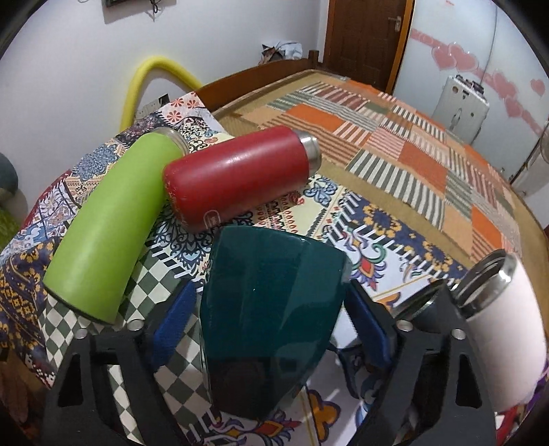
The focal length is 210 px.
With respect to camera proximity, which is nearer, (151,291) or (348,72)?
(151,291)

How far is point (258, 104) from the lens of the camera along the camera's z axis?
675 mm

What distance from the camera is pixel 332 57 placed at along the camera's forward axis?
1870mm

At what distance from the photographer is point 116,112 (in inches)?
30.45

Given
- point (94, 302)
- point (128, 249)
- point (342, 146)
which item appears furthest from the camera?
point (342, 146)

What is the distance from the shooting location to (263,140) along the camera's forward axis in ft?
0.502

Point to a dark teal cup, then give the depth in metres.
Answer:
(271, 309), 0.075 metres

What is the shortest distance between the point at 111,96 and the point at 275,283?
1.205m

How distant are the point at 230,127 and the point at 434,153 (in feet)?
2.370

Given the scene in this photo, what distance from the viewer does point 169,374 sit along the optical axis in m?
0.109

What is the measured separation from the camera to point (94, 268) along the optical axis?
0.099 metres

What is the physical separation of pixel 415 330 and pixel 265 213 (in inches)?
5.86

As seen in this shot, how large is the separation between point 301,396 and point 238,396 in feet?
0.197

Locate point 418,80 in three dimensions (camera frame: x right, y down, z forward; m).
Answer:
(1.253, -1.223, 1.102)

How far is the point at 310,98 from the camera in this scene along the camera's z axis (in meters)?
0.713

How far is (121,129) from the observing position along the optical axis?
85.1 centimetres

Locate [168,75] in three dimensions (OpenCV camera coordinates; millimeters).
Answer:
(-569, -869, 888)

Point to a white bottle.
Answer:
[504,329]

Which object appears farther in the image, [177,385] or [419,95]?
[419,95]
